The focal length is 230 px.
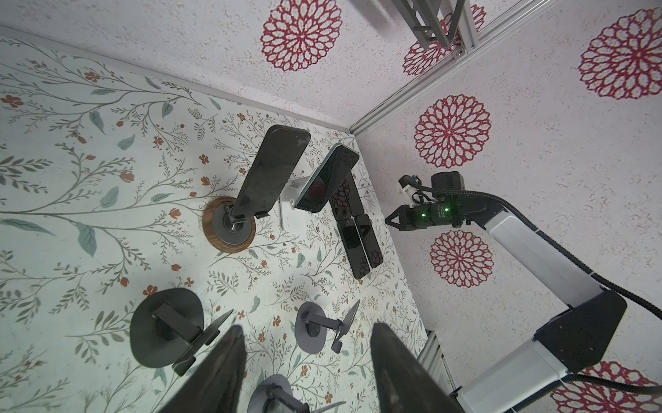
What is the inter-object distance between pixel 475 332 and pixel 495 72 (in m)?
0.73

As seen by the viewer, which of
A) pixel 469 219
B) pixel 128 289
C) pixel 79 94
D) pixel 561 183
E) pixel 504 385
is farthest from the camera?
pixel 561 183

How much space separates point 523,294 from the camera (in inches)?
25.35

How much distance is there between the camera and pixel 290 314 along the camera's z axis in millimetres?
424

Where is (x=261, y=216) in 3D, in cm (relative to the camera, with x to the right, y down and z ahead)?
(-8.0, 1.8, 37.0)

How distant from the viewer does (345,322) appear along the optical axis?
383 millimetres

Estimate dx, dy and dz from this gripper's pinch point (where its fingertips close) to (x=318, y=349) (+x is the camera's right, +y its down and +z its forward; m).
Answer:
(0.015, 0.207, 0.347)

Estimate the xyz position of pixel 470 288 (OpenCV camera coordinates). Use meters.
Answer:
(0.501, 0.248, 0.725)

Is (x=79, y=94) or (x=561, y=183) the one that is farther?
(x=561, y=183)

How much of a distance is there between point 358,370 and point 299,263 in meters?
0.25

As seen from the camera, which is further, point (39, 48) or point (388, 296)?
point (388, 296)

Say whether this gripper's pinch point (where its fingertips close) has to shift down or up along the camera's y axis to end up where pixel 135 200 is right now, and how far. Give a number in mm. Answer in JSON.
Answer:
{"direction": "up", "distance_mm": 57}

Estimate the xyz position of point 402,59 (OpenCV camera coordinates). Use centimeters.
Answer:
(25.4, -37.9, 64.5)

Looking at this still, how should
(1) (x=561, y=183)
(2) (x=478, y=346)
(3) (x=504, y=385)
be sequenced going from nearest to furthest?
(3) (x=504, y=385)
(1) (x=561, y=183)
(2) (x=478, y=346)

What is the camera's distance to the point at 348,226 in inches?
24.93

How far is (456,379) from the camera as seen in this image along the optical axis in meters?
0.77

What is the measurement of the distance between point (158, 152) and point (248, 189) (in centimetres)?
17.0

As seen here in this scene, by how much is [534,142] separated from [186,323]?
2.790 feet

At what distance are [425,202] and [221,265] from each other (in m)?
0.54

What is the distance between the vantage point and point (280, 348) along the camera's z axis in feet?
1.28

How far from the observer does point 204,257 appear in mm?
354

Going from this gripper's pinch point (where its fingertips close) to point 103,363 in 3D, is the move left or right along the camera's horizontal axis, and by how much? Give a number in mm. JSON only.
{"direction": "left", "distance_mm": 219}

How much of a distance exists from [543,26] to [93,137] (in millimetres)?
969

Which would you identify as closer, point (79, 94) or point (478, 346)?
point (79, 94)

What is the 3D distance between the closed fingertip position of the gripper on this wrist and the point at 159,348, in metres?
0.28

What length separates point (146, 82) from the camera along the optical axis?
0.38 m

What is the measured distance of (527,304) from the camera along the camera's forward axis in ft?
2.10
